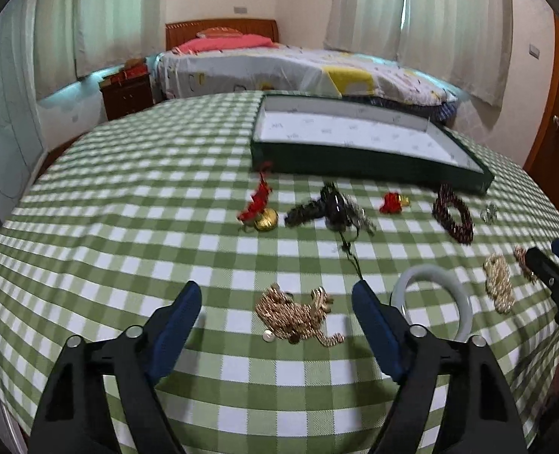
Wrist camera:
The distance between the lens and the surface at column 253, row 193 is 0.21 meters.
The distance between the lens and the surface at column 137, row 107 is 1.55 meters.
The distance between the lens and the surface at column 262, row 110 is 0.32 meters.
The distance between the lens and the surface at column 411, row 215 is 0.20 meters.
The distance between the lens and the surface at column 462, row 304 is 0.13 meters.
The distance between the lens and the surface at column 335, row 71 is 0.52 meters.
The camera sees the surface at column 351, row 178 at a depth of 0.23 meters.
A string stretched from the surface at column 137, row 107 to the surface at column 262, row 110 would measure 1.93 meters.
